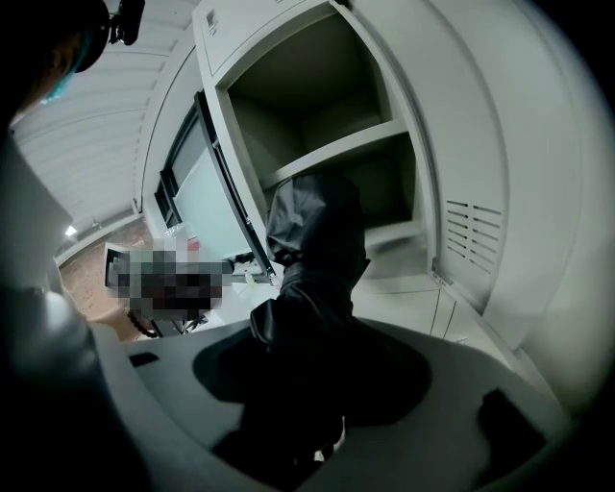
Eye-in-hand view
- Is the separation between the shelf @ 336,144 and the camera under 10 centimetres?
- no
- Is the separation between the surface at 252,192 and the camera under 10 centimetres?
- no
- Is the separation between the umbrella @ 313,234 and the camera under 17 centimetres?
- yes
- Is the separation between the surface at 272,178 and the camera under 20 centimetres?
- no
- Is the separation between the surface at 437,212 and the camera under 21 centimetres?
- yes
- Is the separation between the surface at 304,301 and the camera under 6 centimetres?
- no
